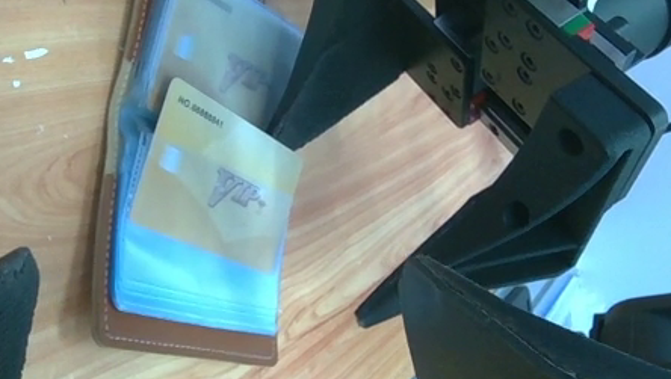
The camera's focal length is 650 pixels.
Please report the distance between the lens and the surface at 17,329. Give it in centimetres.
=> About 12.7cm.
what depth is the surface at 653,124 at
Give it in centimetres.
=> About 16.8cm.
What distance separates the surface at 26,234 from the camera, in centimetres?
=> About 19.1cm.
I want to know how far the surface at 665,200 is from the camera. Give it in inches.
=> About 29.0in.
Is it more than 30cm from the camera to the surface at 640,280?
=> Yes.
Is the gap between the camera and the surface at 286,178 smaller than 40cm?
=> Yes.
